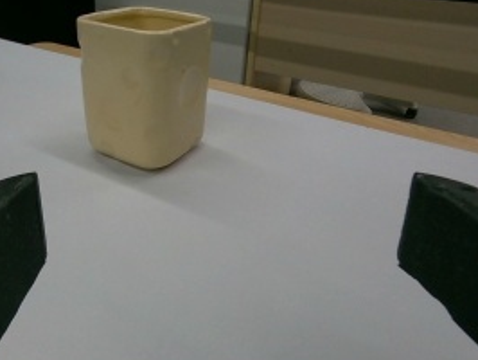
[request] Teleop here, how wide is the cup at <146, 44> so I can set the jaws? A rough figure will do. Say it as you would aloud.
[reply] nine centimetres
[request] So how far away from us is the cup at <146, 44> in this picture? A rough figure will do. Say it as you would aloud.
[reply] twenty-five centimetres
